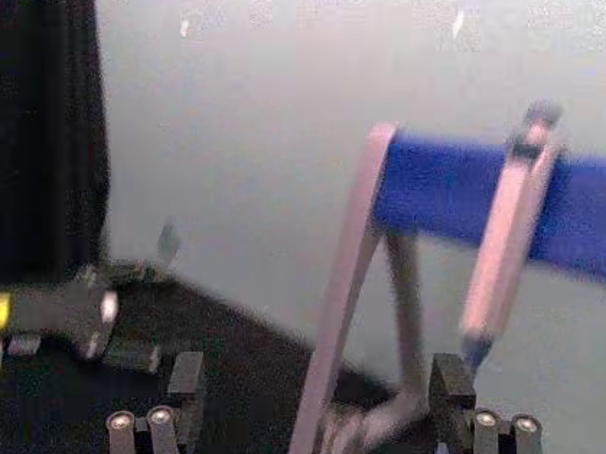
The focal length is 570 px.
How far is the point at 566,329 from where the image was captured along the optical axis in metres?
0.462

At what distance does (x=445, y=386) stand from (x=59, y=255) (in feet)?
3.266

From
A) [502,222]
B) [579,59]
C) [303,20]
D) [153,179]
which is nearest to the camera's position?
[502,222]

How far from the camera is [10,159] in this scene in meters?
0.965

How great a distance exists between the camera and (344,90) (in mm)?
595

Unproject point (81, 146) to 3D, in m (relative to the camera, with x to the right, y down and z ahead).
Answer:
(-0.392, -0.143, 0.990)

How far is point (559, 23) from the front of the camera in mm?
428

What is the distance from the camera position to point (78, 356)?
0.384 m

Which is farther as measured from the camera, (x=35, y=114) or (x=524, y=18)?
(x=35, y=114)

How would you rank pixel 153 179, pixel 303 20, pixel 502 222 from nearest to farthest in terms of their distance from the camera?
pixel 502 222
pixel 303 20
pixel 153 179

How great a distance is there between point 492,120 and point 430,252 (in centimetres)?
14.0

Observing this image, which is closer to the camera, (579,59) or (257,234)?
(579,59)

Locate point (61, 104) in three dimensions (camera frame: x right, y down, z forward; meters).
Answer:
(-0.419, -0.213, 0.963)

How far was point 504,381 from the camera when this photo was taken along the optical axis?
0.508 metres

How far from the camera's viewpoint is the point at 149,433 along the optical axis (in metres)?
0.136

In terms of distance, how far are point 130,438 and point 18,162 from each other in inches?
38.31

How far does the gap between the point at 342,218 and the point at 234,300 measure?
24.5cm

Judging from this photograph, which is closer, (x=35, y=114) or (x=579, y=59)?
(x=579, y=59)

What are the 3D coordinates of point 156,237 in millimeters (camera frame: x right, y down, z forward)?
(-241, 16, 932)

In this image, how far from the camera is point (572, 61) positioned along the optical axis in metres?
0.426

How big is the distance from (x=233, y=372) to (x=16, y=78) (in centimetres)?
67.2

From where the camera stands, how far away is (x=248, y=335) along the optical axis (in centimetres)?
70.1

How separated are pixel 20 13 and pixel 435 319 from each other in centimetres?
83.8
